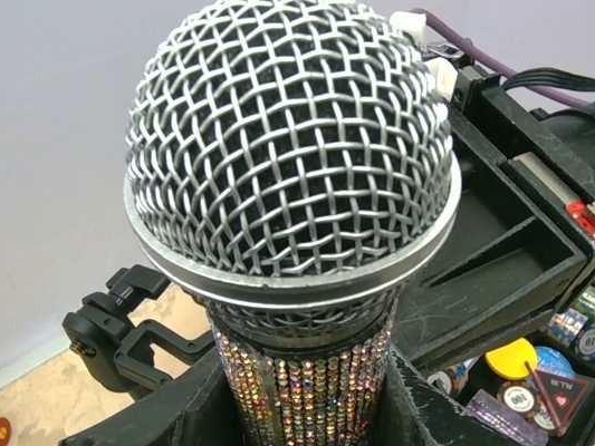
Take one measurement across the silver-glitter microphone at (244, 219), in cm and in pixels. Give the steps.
True size ≈ 4.3 cm
Edges: (127, 179), (410, 276)
Apparent size = √((410 − 127)² + (276 − 179)²) = 299 px
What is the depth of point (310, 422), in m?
0.10
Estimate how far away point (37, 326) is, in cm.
47.8
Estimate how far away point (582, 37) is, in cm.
61.5
